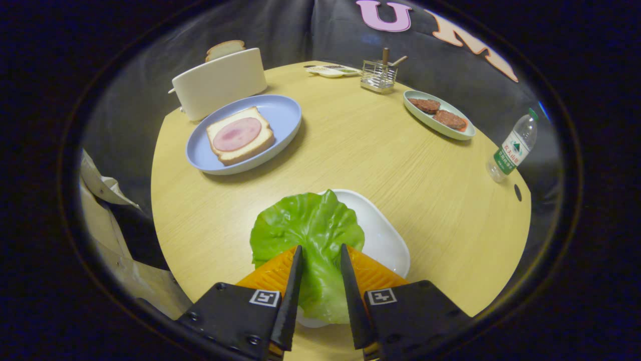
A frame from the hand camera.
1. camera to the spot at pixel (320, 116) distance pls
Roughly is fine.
29cm
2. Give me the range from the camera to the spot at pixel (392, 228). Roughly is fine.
16cm
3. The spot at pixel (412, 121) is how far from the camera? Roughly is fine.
29cm
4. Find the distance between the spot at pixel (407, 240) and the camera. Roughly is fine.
16cm
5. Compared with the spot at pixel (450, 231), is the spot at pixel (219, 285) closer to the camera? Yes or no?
yes
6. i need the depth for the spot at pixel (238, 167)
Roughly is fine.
18cm
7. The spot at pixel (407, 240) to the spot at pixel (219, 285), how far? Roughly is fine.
18cm
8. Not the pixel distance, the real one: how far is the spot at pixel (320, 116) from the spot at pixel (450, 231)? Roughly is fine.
31cm
